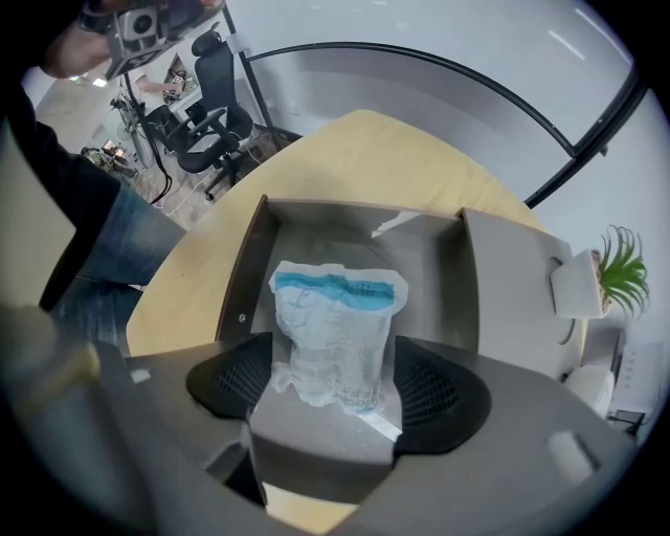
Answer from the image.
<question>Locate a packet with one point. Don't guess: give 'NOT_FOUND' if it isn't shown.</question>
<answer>(335, 326)</answer>
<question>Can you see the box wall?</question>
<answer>Yes.</answer>
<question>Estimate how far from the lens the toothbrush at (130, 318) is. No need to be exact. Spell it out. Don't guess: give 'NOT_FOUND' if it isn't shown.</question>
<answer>NOT_FOUND</answer>
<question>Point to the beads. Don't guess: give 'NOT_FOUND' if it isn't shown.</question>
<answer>NOT_FOUND</answer>
